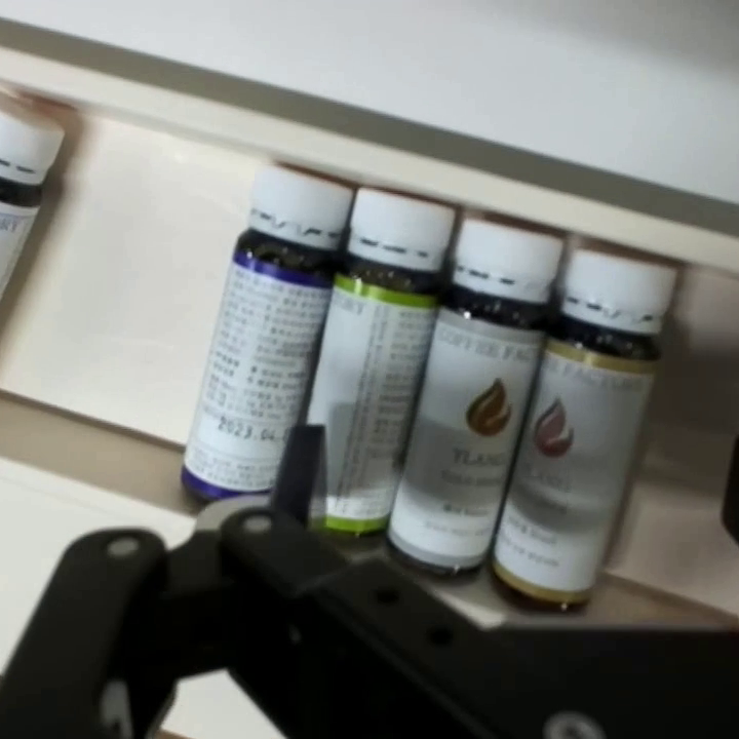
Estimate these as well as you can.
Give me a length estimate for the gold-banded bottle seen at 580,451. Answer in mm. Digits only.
80

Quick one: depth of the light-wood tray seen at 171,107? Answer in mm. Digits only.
165

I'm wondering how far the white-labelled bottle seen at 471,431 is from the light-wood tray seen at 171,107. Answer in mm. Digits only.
97

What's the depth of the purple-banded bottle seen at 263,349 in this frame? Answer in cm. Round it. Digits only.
17

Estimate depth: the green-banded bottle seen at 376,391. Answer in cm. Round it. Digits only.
17

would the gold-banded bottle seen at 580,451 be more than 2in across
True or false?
false

